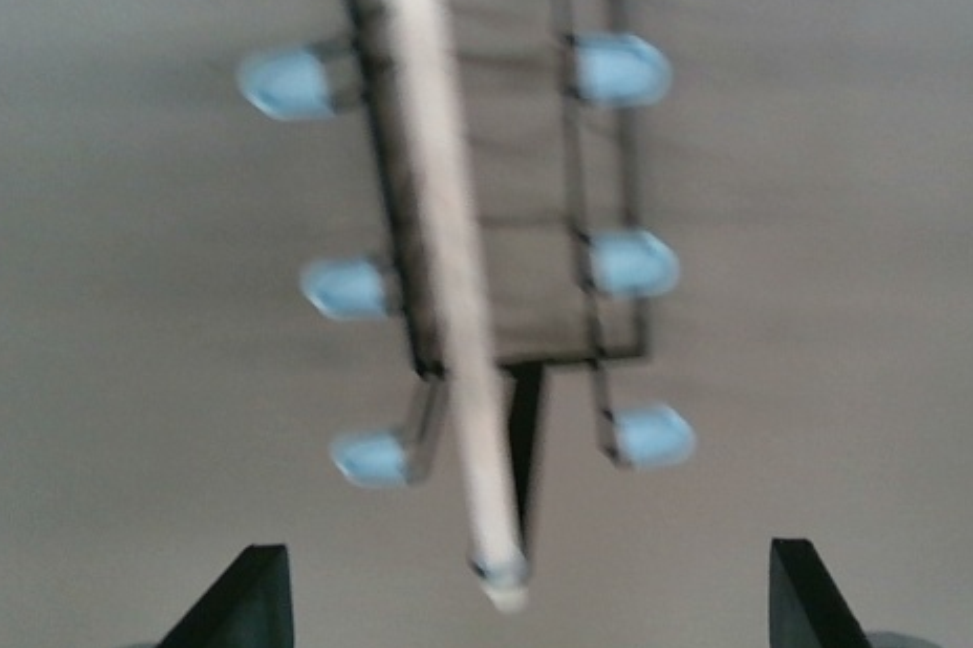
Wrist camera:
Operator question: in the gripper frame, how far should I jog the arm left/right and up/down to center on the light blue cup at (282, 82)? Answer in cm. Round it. It's 9 cm left and 11 cm up.
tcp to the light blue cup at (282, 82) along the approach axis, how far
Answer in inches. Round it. Something like 4 in.
